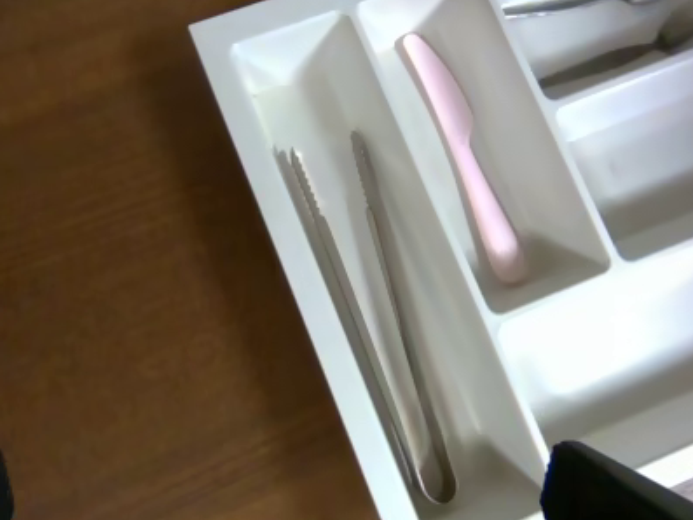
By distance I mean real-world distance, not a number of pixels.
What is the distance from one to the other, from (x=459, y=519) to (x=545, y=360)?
0.113 metres

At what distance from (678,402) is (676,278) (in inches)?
3.12

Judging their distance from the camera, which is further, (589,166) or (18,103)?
(589,166)

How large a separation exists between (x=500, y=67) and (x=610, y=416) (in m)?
0.225

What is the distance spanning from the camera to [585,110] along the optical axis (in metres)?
0.366

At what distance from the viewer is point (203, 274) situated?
344mm

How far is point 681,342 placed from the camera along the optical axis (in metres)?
0.383

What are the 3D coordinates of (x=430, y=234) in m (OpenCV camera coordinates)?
(0.047, -0.014, 0.338)

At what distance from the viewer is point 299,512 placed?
0.329 metres

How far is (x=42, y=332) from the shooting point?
323 mm

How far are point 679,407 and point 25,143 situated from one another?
436 mm

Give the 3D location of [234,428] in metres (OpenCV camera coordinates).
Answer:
(-0.067, 0.101, 0.331)

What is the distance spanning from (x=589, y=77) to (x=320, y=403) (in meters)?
0.284

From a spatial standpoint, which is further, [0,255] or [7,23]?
[7,23]

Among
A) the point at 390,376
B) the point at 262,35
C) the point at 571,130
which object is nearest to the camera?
the point at 262,35

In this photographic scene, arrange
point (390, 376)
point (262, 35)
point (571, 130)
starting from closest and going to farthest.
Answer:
1. point (262, 35)
2. point (390, 376)
3. point (571, 130)

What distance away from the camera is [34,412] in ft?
1.032

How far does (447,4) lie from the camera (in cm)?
36.9

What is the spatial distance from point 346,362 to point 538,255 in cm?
15.0

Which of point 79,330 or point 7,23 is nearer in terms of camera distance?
point 79,330

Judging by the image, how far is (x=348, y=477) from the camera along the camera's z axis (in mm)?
337

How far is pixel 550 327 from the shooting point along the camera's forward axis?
14.65 inches

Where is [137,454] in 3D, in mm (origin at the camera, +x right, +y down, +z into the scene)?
(-124, 115, 320)
